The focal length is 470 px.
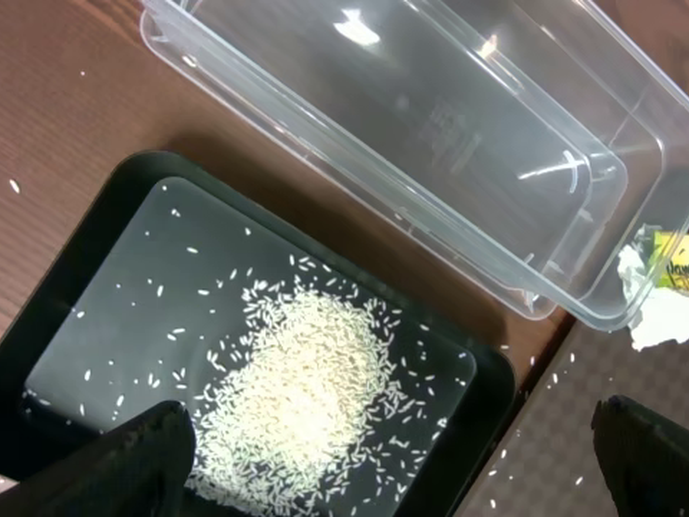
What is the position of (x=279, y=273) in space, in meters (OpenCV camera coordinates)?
(-0.041, 0.010, 0.303)

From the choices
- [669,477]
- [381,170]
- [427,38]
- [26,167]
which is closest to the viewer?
[669,477]

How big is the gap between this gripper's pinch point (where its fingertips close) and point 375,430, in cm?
24.0

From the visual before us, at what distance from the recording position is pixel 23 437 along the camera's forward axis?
28.1 centimetres

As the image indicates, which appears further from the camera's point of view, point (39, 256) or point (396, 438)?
point (396, 438)

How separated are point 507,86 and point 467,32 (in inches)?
1.81

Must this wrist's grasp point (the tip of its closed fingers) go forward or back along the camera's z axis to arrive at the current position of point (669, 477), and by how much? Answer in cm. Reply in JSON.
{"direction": "back", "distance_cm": 3.3}

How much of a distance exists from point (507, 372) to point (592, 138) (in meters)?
0.18

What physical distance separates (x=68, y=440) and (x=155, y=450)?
9.84 inches

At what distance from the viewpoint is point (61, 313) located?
0.29 m

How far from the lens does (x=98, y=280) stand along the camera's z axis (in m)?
0.29

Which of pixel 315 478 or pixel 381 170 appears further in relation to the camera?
pixel 315 478

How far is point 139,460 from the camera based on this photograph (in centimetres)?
8.4

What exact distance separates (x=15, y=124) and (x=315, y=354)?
0.721ft

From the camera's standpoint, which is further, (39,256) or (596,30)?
(39,256)

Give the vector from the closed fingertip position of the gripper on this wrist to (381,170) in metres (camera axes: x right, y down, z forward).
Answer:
(0.010, -0.077, 0.132)

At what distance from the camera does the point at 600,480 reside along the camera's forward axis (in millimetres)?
349

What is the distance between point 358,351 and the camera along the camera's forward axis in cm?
31.4

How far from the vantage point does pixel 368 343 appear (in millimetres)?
315

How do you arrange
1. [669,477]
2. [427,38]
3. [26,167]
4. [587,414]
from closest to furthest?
[669,477] < [26,167] < [427,38] < [587,414]

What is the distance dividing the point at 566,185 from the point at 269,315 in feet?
0.76

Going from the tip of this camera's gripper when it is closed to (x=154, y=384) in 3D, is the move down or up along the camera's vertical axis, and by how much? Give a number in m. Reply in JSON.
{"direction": "down", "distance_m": 0.043}

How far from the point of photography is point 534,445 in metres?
0.34

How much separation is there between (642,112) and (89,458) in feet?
0.99

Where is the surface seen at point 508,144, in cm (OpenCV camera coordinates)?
(11.7, -8.1, 32.0)

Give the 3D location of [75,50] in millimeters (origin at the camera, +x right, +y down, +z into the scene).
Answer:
(-155, -120, 284)

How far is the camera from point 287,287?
0.30 m
